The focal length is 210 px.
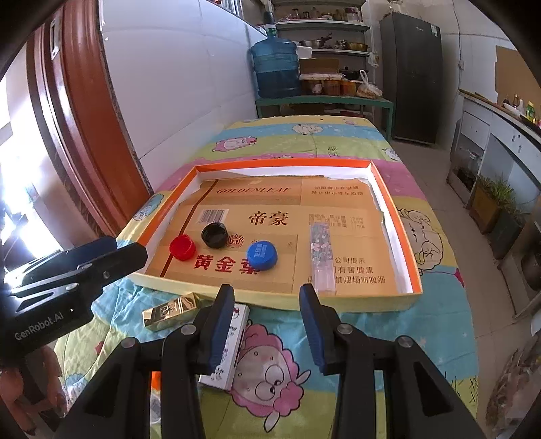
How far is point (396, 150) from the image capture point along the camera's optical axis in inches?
61.04

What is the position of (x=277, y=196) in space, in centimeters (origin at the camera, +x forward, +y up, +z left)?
(28.7, 5.5, -1.2)

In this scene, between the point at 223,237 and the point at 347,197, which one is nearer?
the point at 223,237

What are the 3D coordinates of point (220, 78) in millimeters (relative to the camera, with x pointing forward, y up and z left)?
(596, 587, 179)

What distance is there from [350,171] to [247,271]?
222 mm

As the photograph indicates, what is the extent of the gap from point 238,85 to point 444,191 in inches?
58.47

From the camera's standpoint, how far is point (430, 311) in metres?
0.143

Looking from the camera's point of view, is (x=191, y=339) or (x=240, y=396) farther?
(x=240, y=396)

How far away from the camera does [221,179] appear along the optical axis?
351mm

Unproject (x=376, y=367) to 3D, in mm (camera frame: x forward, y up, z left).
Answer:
(64, -54, -44)

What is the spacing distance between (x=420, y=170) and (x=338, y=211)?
1607 mm

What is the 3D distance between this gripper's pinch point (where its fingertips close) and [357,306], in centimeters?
7.8

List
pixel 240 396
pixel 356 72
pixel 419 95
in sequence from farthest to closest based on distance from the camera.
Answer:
pixel 356 72 > pixel 419 95 > pixel 240 396

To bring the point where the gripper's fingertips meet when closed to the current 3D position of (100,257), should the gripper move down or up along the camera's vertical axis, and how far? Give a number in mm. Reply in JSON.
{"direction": "up", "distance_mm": 23}

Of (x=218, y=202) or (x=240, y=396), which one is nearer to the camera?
(x=240, y=396)

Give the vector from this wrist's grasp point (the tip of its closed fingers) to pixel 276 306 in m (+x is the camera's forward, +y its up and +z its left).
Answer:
(0.039, -0.023, -0.006)

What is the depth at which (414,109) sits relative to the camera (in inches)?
56.31

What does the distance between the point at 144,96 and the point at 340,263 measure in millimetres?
466

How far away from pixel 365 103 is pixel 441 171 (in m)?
1.026

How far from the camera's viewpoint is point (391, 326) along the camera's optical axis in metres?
0.145

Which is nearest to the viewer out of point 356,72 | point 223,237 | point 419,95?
point 223,237

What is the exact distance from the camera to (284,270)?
0.203 meters

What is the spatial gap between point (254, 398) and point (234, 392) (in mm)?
17

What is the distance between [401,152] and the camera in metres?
1.516

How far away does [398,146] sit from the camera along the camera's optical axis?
5.333 ft

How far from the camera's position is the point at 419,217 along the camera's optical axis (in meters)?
0.229

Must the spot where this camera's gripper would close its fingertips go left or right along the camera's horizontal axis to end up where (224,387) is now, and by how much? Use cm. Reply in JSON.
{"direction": "left", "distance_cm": 3.4}
